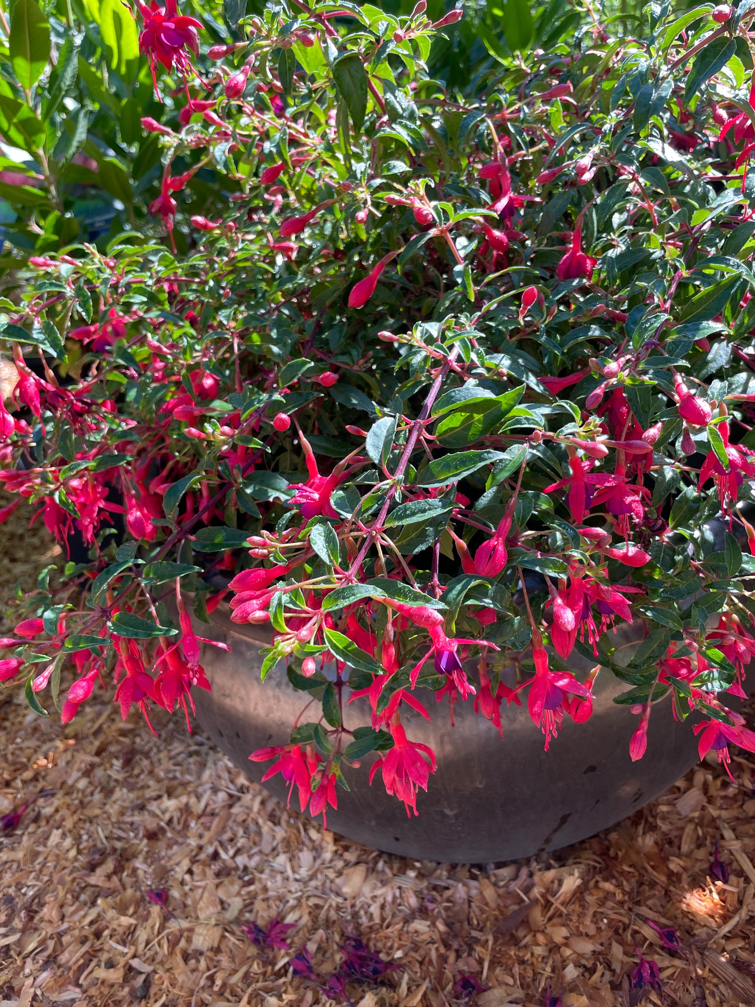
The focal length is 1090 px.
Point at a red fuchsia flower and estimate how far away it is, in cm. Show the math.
Position in the image: (549, 694)
Opposite edges: (541, 643), (547, 750)
Apparent span = √((547 − 541)² + (750 − 643)²) = 107 px
Real span ≈ 7.3 cm
Depth = focal length × real span / apparent span = 1090 × 7.3 / 107 = 74.4 cm
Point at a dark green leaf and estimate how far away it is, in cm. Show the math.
Position in the image: (352, 87)
Opposite edges: (346, 54), (360, 130)
Apparent span = √((360 − 346)² + (130 − 54)²) = 77 px
Real span ≈ 6.2 cm
Depth = focal length × real span / apparent span = 1090 × 6.2 / 77 = 87.8 cm
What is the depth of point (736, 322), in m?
0.849
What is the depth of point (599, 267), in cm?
93.2
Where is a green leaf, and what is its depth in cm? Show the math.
Position in the image: (456, 467)
Opposite edges: (417, 481), (502, 452)
Apparent span = √((502 − 417)² + (481 − 452)²) = 90 px
Real span ≈ 5.9 cm
Depth = focal length × real span / apparent span = 1090 × 5.9 / 90 = 71.5 cm
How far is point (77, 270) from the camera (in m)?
1.006
